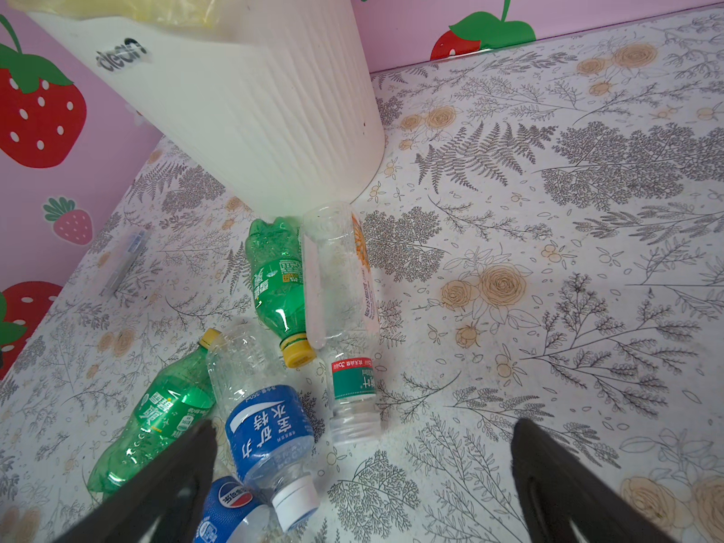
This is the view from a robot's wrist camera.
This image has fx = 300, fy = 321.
**Tell me if pixel [234, 230] is farther away than the capless bottle at pixel [343, 328]. Write 1 for yes and 0 for no.**
1

**So is pixel [630, 76] further from the camera than 100mm, would you say? Write 1 for yes and 0 for no.**
1

**So how far away from us is pixel [190, 497] in this picture?**
Approx. 84mm.

